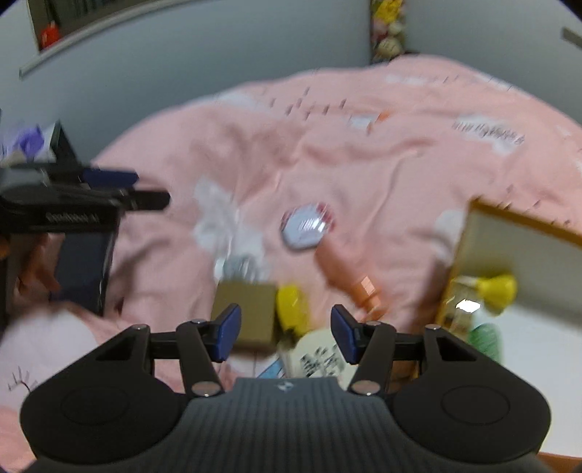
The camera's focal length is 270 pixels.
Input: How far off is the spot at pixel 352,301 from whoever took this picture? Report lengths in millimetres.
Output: 272 mm
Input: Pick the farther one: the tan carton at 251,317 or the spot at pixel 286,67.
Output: the spot at pixel 286,67
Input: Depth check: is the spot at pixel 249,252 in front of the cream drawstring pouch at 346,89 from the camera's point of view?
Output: I don't see a cream drawstring pouch.
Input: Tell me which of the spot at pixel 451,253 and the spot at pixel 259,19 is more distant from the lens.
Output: the spot at pixel 259,19
